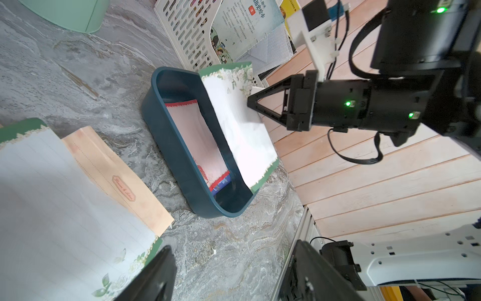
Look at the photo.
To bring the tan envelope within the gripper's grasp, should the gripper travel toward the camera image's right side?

no

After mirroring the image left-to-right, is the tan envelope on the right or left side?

right

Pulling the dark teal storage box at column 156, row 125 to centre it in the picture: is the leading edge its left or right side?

right

